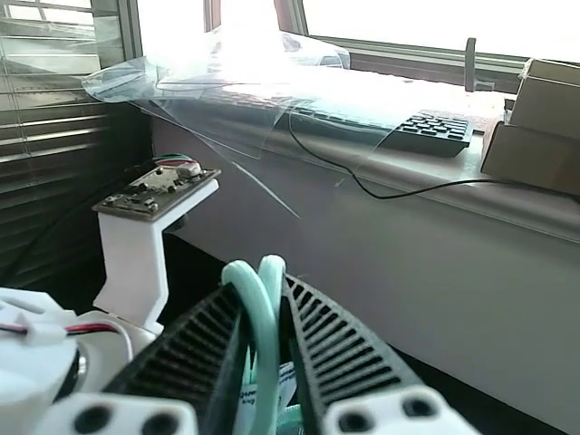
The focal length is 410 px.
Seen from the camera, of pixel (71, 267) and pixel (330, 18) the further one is pixel (330, 18).
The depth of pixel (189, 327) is ten centimetres.
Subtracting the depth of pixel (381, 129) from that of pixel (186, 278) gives twenty-six centimetres.
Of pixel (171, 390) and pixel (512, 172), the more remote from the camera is pixel (512, 172).
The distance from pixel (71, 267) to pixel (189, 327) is seventy-six centimetres.
